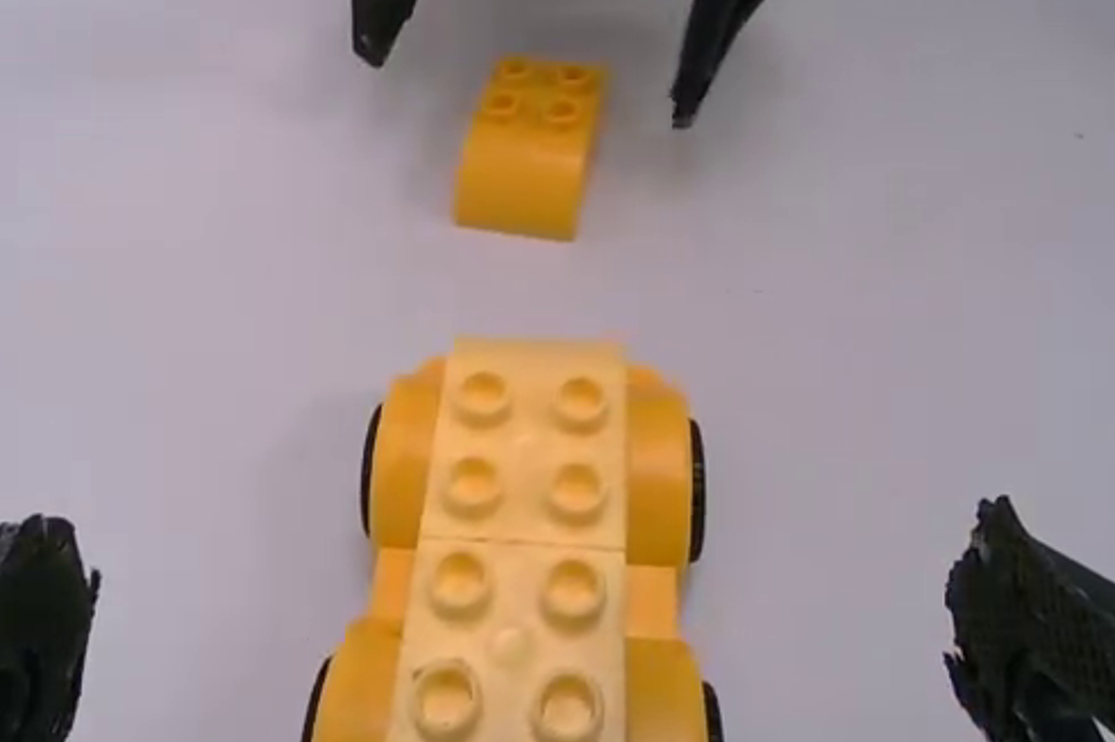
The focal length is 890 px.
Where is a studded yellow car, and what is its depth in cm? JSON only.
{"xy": [532, 504], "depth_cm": 13.9}
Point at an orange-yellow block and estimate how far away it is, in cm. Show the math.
Location: (539, 112)
Endpoints: (465, 136), (591, 156)
Size in the image = sqrt((591 - 465)^2 + (156 - 136)^2) = 128 px
True size: about 3.2 cm
Distance = focal length * true size / size in the image = 890 * 3.2 / 128 = 22.2 cm
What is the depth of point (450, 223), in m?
0.235
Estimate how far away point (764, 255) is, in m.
0.223
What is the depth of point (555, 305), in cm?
21.5
